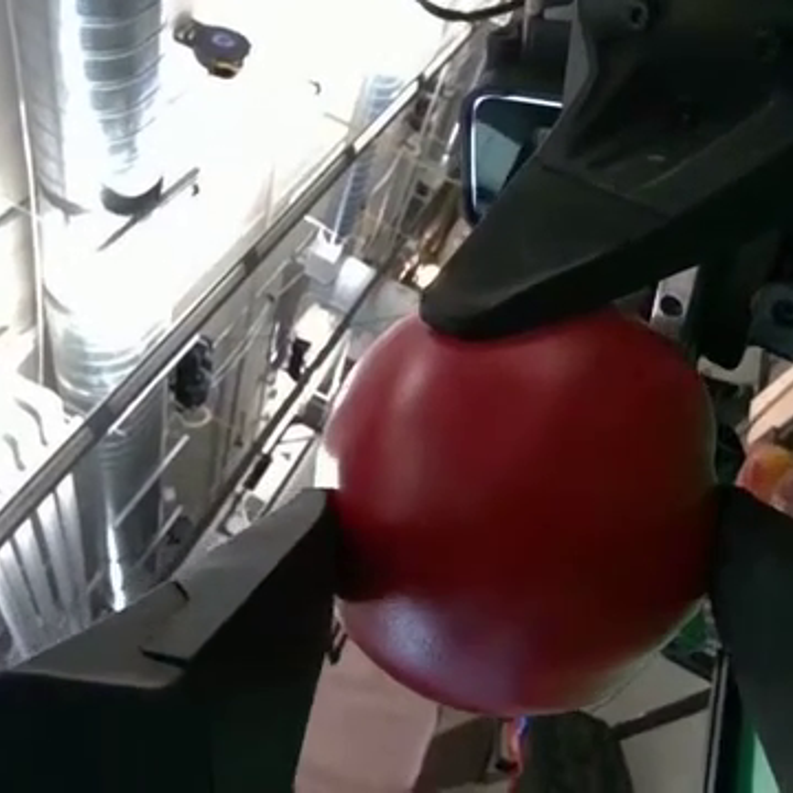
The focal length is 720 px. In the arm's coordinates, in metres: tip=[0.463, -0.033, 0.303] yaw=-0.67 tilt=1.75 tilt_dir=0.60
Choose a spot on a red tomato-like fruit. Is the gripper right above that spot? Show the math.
Red tomato-like fruit: at (520, 443)
Spot straight below the gripper: (524, 527)
Error right in the image ≈ 0.011 m
Error up in the image ≈ -0.016 m (as if seen from straight overhead; perspective puts the point's pixel above the landing spot)
Image right, in the arm's axes = (cos(yaw), sin(yaw)) = (cos(-0.67), sin(-0.67)) = (0.784, -0.621)
Image up, in the arm's axes = (-sin(yaw), cos(yaw)) = (0.621, 0.784)
Move = error right * image right + error up * image up = 0.011 * (0.784, -0.621) + (-0.016) * (0.621, 0.784) = (-0.001, -0.019) m
Goal = tip + move = (0.463, -0.033) + (-0.001, -0.019) = (0.462, -0.052) m
Length of the move = sqrt((-0.001)^2 + (-0.019)^2) = 0.019 m
Lined up (within 0.02 m)? 0.019 < 0.02, so yes
